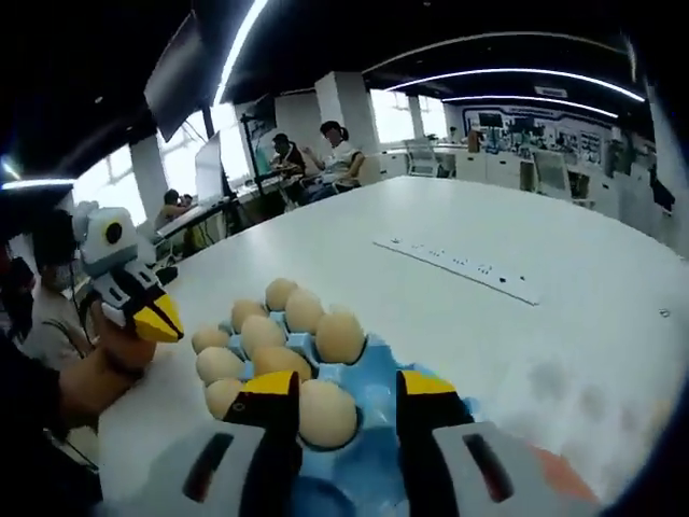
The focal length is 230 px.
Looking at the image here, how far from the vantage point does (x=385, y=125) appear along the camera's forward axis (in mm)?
4459

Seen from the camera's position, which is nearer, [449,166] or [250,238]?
[250,238]

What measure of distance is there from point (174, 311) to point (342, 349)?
6.37 inches

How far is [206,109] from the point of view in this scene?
60.6cm

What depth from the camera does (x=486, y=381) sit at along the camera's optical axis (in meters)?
0.143

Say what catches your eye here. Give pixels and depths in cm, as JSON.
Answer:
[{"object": "tray", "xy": [379, 390], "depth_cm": 14.2}, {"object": "egg", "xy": [326, 414], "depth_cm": 10.8}]

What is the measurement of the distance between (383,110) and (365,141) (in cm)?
144.2

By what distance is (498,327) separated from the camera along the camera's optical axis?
18.6 cm

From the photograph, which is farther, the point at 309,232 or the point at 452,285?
the point at 309,232

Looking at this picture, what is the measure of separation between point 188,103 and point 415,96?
6038 millimetres

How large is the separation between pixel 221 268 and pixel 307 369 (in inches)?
15.80

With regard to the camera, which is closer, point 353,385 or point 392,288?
point 353,385

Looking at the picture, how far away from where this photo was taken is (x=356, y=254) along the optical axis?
0.378 metres

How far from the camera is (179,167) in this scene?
3071 mm

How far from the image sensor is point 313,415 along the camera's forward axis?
10.9cm

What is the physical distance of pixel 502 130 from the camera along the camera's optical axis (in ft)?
11.582

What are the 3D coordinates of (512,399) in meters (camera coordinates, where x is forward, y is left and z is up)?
(0.120, -0.129, -0.103)

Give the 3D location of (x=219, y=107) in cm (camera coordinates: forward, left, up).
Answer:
(303.0, 249.1, 310.9)
